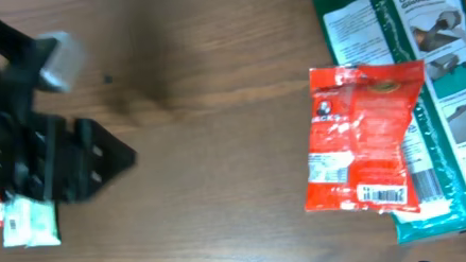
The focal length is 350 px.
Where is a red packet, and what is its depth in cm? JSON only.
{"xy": [364, 95], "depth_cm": 33.9}
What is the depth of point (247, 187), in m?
0.401
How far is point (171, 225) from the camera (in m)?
0.423
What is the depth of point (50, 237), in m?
0.453
